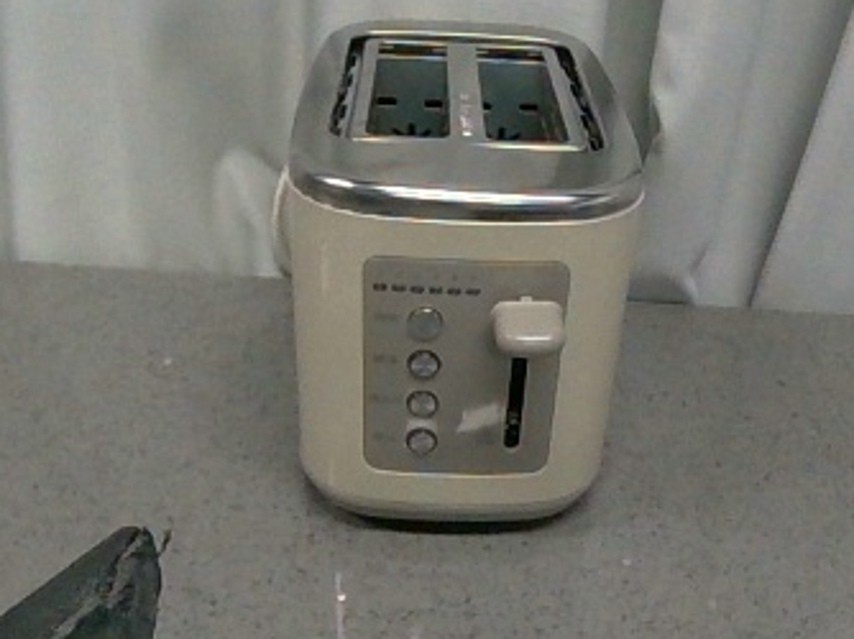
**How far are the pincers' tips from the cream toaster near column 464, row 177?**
Roughly 319 mm.

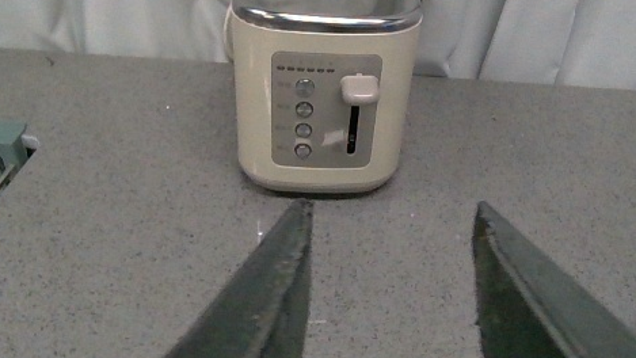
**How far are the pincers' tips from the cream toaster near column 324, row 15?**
Roughly 310 mm.

